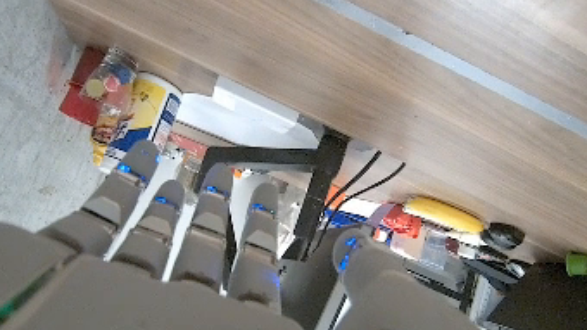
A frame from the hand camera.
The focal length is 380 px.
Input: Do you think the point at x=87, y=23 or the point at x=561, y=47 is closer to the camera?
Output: The point at x=561, y=47.
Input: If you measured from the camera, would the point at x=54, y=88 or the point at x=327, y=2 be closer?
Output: The point at x=327, y=2.
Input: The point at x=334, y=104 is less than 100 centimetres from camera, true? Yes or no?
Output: Yes.
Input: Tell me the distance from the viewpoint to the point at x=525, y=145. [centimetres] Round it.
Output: 44 centimetres.
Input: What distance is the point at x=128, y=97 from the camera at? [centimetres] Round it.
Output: 76 centimetres.
